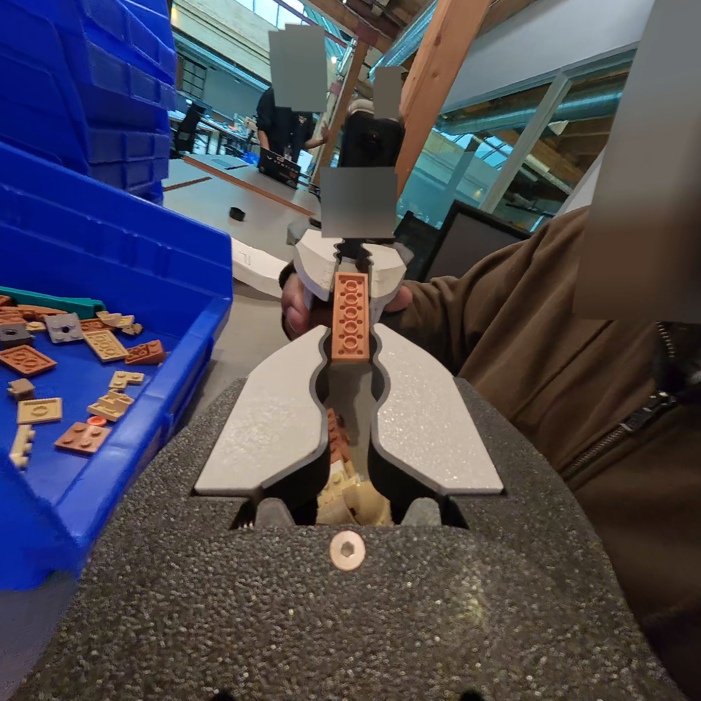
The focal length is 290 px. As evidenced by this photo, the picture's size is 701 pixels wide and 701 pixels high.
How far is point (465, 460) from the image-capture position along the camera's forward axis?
0.069 metres

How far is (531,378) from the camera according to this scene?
300mm

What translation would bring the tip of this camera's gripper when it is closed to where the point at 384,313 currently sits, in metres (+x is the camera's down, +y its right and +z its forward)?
(-0.037, 0.043, 0.228)

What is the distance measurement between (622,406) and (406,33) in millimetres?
5071

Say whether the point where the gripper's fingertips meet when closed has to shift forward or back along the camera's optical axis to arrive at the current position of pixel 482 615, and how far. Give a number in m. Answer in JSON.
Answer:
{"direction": "back", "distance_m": 0.101}

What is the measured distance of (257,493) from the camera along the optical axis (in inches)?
2.46

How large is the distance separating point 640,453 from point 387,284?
8.55 inches

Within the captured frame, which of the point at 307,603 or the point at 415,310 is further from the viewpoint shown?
the point at 415,310

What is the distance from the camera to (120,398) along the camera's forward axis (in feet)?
0.616

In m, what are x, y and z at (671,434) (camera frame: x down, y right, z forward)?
(0.056, 0.214, 0.196)

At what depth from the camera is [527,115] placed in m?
3.298

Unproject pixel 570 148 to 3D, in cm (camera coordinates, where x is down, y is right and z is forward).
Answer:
(-264.1, 286.5, 383.7)

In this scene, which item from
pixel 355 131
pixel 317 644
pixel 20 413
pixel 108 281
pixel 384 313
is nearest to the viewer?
pixel 317 644

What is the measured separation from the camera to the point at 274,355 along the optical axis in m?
0.105

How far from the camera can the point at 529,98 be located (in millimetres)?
3229

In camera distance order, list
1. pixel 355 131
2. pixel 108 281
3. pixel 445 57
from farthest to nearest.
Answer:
pixel 445 57, pixel 108 281, pixel 355 131

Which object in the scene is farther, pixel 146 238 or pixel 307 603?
pixel 146 238

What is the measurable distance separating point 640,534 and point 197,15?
724.9 cm

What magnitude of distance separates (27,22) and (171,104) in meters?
0.186

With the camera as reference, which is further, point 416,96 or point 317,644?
point 416,96

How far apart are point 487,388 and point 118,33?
45.5 cm

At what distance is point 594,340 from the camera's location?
0.844 feet

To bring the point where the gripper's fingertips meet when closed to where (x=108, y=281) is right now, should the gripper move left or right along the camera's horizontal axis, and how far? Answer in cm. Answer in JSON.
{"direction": "left", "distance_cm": 19.3}

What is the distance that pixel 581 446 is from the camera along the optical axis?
9.32 inches

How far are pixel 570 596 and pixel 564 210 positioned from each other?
2534mm

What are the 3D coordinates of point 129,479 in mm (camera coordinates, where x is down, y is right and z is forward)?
(51, -88, 116)

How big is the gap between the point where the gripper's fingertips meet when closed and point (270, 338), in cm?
20.6
